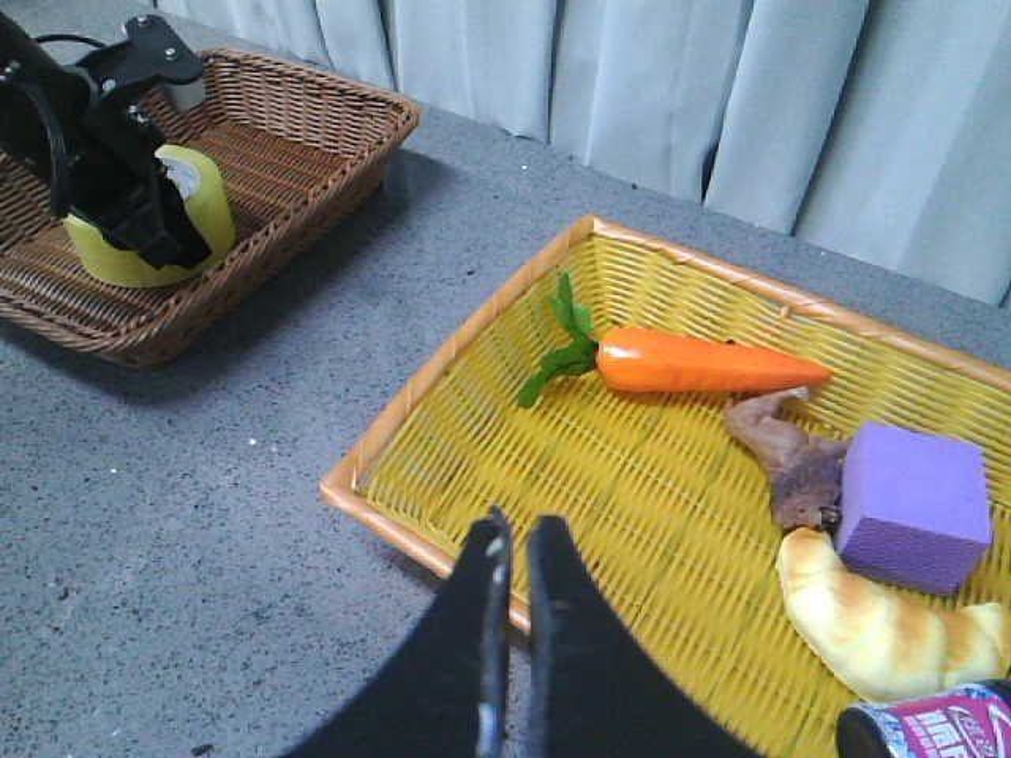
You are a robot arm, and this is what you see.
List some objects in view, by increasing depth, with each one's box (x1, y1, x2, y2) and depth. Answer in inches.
purple box: [834, 423, 992, 595], 15.1 in
yellow tray: [321, 216, 1011, 758], 17.4 in
orange carrot: [517, 275, 831, 407], 18.9 in
brown wicker basket: [0, 49, 419, 366], 27.2 in

